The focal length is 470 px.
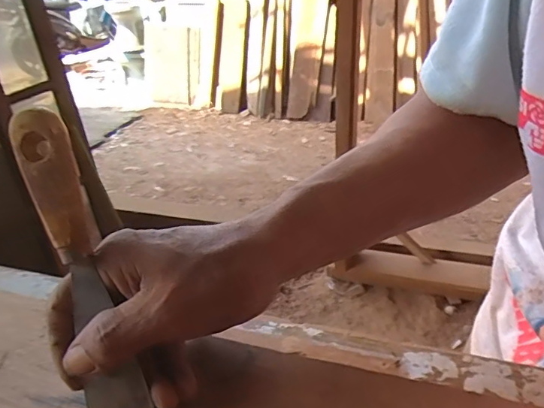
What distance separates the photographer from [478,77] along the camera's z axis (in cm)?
28.6

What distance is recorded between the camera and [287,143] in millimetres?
2894

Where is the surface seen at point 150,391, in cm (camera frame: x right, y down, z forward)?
(-6.5, 10.1, 25.2)

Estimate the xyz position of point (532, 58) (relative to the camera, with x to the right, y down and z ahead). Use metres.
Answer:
(0.125, -0.070, 0.226)

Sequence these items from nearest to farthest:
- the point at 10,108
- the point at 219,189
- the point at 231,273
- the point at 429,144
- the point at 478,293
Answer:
the point at 231,273 → the point at 429,144 → the point at 10,108 → the point at 478,293 → the point at 219,189

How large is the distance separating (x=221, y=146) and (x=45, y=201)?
2664 millimetres

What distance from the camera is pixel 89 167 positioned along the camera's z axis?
69.05 inches

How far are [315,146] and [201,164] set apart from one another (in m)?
0.69

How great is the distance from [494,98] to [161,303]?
0.23 metres

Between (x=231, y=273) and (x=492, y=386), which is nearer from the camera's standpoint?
(x=231, y=273)

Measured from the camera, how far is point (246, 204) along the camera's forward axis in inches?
89.17

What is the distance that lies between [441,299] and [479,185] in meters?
1.32

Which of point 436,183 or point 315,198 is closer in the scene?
point 315,198

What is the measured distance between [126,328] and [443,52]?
0.824 ft

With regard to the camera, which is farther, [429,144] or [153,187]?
[153,187]

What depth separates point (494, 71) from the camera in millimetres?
282

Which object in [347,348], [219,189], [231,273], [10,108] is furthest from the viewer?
[219,189]

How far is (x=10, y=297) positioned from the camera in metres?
0.35

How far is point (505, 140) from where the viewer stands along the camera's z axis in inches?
12.86

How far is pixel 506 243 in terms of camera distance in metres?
0.43

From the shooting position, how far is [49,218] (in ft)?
0.81

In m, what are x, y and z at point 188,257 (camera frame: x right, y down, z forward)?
(-0.044, 0.028, 0.246)

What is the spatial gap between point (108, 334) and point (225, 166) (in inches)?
94.72
